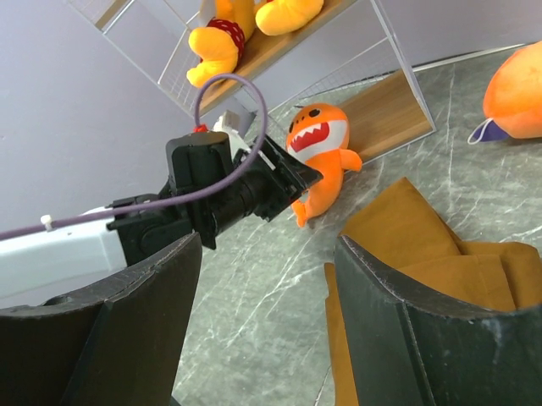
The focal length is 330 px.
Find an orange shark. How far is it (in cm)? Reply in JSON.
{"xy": [318, 137], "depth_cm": 54.9}
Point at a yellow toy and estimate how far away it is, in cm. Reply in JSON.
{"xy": [218, 41], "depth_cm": 45.2}
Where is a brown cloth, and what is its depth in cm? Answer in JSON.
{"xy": [489, 275], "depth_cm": 31.9}
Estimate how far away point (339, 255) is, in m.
0.135
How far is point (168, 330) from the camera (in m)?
0.107
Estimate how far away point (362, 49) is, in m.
0.668
